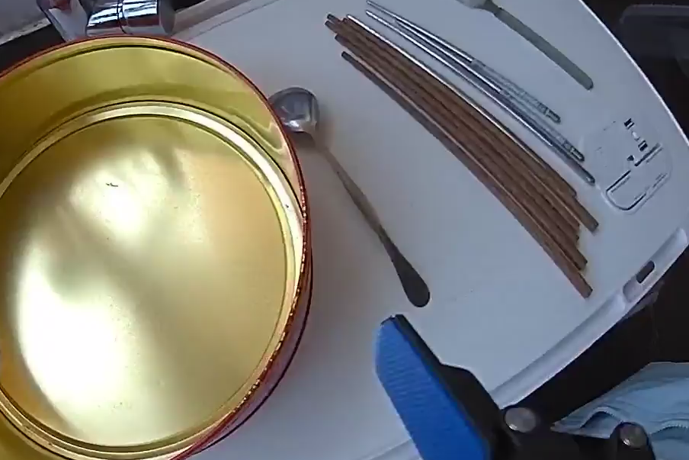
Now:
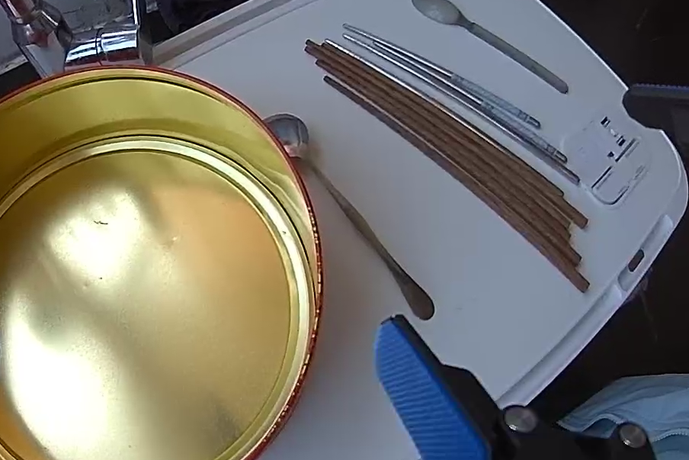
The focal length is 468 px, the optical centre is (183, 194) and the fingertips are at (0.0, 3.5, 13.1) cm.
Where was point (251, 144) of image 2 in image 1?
[259, 116]
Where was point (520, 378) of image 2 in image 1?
[516, 374]
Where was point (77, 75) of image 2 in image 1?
[94, 41]
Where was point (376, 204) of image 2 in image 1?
[381, 185]
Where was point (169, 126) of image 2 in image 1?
[183, 93]
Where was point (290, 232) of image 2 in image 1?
[292, 204]
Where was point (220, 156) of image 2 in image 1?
[230, 125]
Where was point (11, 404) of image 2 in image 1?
[17, 354]
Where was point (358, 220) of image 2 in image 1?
[361, 200]
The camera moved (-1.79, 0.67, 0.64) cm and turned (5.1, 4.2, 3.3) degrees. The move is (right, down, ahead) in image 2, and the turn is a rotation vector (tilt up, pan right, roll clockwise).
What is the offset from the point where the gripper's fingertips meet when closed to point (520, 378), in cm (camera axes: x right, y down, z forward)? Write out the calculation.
Match in image 1: (516, 374)
Lens distortion: too large to triangulate
Depth: about 21.7 cm
Right of the camera: about 20.9 cm
Down from the camera: about 11.4 cm
From the fingertips = (right, down, depth) - fingertips = (20.9, 11.4, 21.7) - (0.0, 3.5, 13.1) = (20.9, 7.9, 8.6) cm
Between the fingers? no
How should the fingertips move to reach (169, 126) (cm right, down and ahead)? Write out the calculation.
Match in image 1: (183, 93)
Lens distortion: small
With the camera's turn undone = (183, 93) rotated by (-5.1, -4.2, -3.3) degrees = (144, 137)
Parallax in x = 144 - 169 = -25 px
Pixels from centre = 144 - 183 = -39 px
Depth = (focal length * move right - pixels from centre * move ahead) / parallax = (468 * (-1.79) - (-39) * 0.64) / (-25) = (-837.72 - (-24.96)) / (-25) = -812.76 / (-25) = 32.5 cm
Right of the camera = (x - centre x) * depth / focal length = (169 - 183) * 32.5 / 468 = -1.0 cm
Down from the camera = (y - centre y) * depth / focal length = (126 - 194) * 32.5 / 468 = -4.7 cm
From the fingertips = (right, down, depth) - fingertips = (-1.0, -4.7, 32.5) - (0.0, 3.5, 13.1) = (-1.0, -8.2, 19.4) cm
Between the fingers? no
